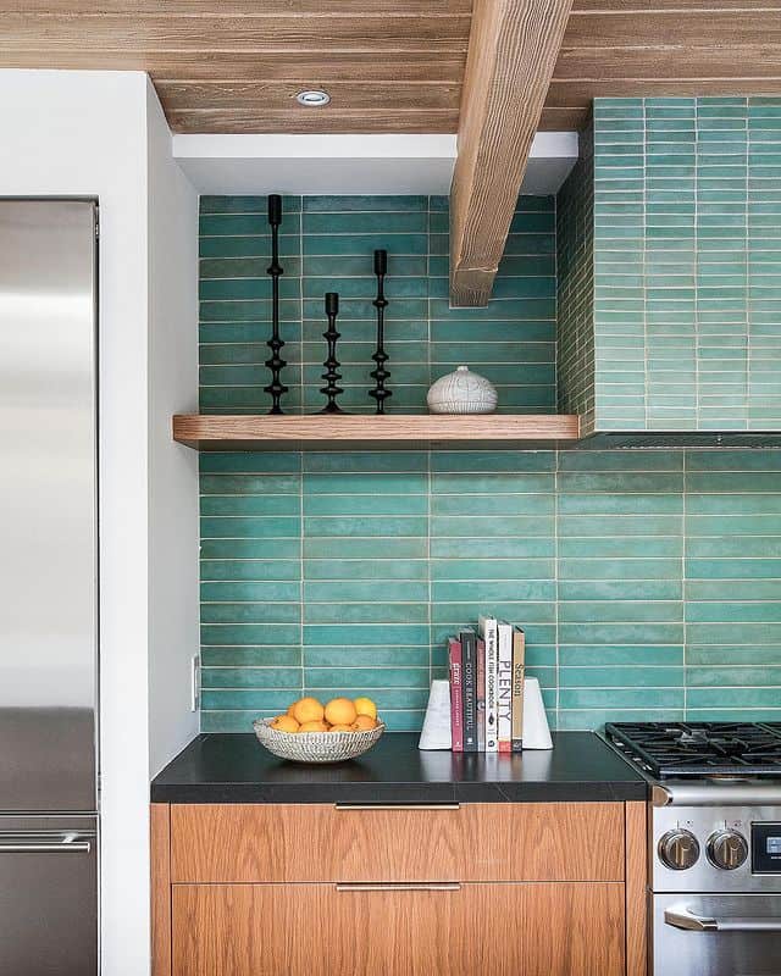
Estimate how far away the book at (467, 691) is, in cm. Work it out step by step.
Edge pixels: (468, 630), (472, 753)
Real span ≈ 31.1 cm
Span in the image = √((472 − 468)² + (753 − 630)²) = 123 px
Focal length ≈ 1010 px
Distance from the camera = focal length × real span ÷ span in the image = 1010 × 31.1 ÷ 123 = 255.4 cm
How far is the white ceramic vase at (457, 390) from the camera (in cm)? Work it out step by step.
Edge pixels: (426, 394), (497, 394)
Real span ≈ 18.1 cm
Span in the image = 497 − 426 = 71 px
Distance from the camera = focal length × real span ÷ span in the image = 1010 × 18.1 ÷ 71 = 257.5 cm
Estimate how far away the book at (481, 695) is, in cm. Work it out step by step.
Edge pixels: (480, 638), (480, 752)
Real span ≈ 28.9 cm
Span in the image = 752 − 638 = 114 px
Distance from the camera = focal length × real span ÷ span in the image = 1010 × 28.9 ÷ 114 = 256.0 cm
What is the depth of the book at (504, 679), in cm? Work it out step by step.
Edge pixels: (505, 622), (504, 752)
Real span ≈ 32.8 cm
Span in the image = √((505 − 504)² + (752 − 622)²) = 130 px
Distance from the camera = focal length × real span ÷ span in the image = 1010 × 32.8 ÷ 130 = 254.8 cm
